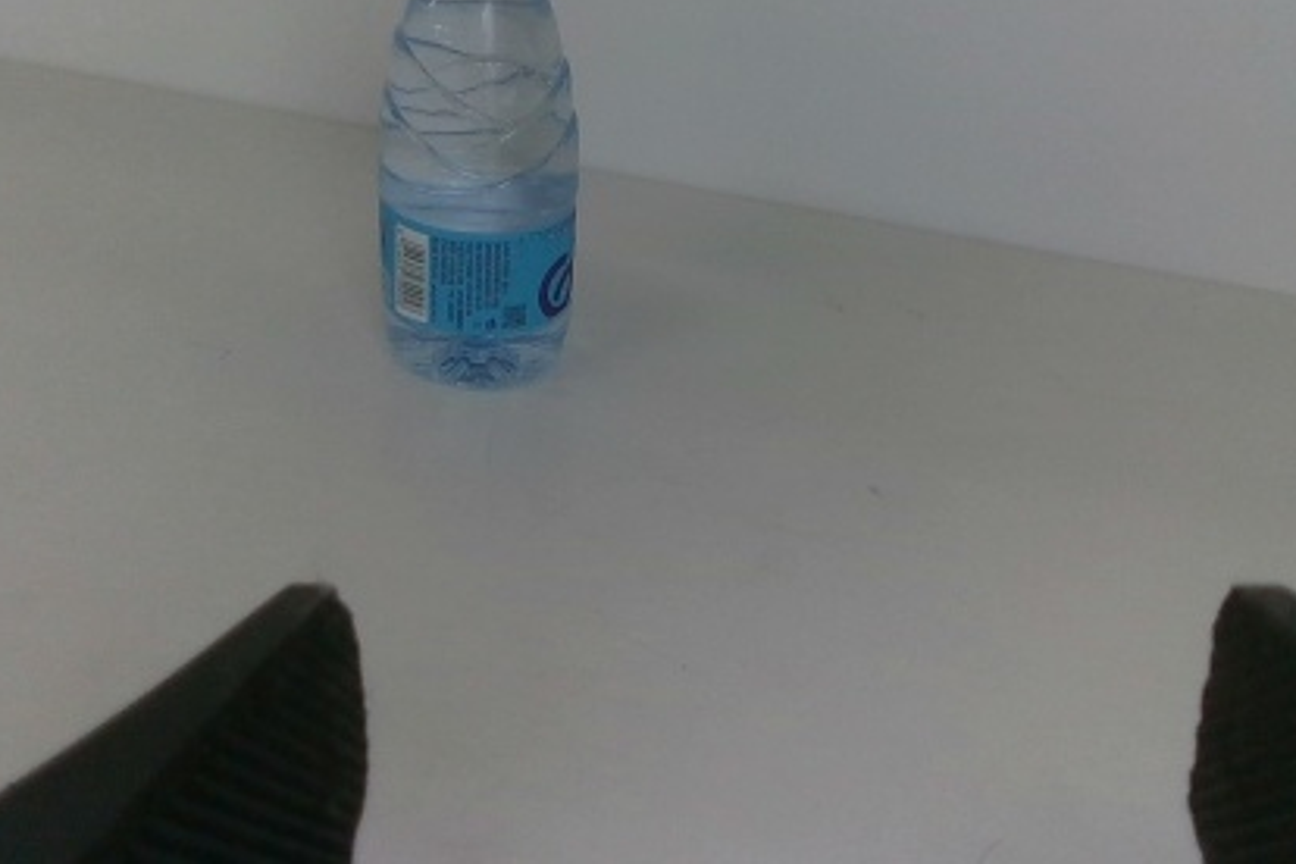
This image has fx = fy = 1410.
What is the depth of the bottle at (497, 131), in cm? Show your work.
True size ≈ 6.1 cm
Edge pixels: (383, 131), (577, 131)
Size in the image = 577 − 383 = 194 px
Distance from the camera = focal length × true size / size in the image = 1410 × 6.1 / 194 = 44.3 cm
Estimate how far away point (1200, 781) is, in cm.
11.9
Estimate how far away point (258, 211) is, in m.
0.585
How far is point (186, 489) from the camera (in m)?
0.417
